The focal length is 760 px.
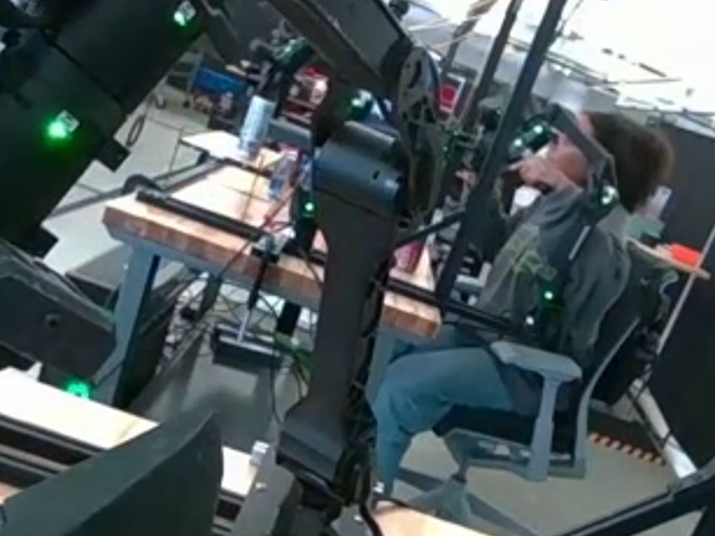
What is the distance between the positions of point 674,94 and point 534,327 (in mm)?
3675

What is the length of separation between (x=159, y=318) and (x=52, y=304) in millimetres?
2051

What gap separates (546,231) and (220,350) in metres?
1.58

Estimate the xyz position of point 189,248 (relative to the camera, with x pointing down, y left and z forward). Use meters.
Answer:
(-0.042, 0.371, 1.758)

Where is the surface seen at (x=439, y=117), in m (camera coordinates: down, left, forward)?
(-0.101, -0.057, 0.515)

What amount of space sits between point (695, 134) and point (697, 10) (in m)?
0.78

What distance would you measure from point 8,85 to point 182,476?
0.722 ft

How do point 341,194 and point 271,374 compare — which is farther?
point 271,374

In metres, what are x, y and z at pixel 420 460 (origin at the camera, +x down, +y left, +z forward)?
(0.653, -0.218, 2.525)

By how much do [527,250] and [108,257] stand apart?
4.320 ft

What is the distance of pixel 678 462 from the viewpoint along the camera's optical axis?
3378 millimetres

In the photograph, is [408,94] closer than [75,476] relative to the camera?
No

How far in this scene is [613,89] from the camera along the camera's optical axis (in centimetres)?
501.6

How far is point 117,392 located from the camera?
2.06 meters

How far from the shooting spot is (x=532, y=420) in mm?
1916

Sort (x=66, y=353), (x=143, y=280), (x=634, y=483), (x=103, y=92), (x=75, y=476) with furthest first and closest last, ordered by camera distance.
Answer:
(x=634, y=483)
(x=143, y=280)
(x=103, y=92)
(x=66, y=353)
(x=75, y=476)

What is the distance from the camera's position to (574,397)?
1.85 m

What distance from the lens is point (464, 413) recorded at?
197.9cm

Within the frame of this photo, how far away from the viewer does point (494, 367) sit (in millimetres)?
1858

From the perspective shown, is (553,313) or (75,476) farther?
(553,313)

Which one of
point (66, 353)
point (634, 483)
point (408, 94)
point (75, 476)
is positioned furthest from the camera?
point (634, 483)

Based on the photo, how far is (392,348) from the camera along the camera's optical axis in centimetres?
193.6

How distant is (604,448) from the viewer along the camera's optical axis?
355.2cm
